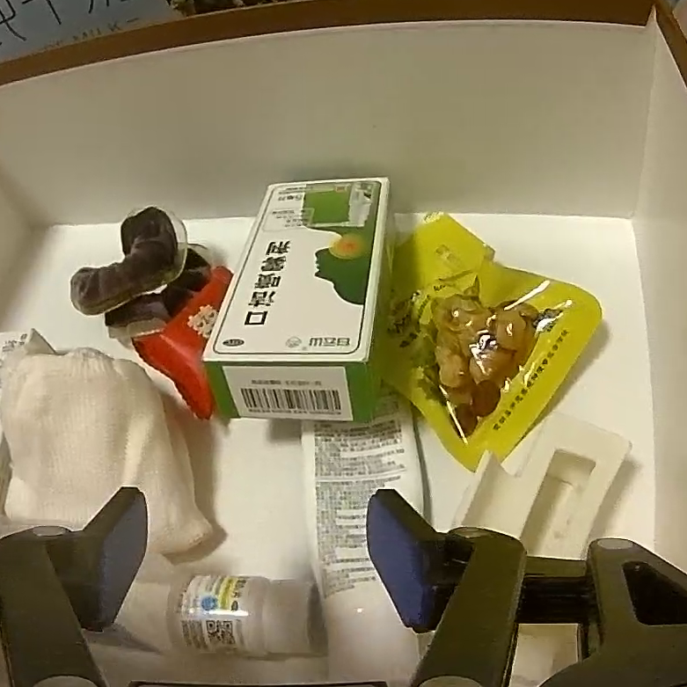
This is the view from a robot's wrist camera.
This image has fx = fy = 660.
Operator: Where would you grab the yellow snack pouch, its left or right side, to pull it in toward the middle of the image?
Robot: left
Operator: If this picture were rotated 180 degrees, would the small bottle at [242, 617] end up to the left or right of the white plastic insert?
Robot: right
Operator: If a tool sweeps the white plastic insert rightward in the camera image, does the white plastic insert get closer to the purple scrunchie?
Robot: no
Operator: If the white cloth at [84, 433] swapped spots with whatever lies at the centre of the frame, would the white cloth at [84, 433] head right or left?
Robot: right
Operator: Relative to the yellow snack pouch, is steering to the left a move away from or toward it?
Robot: away from
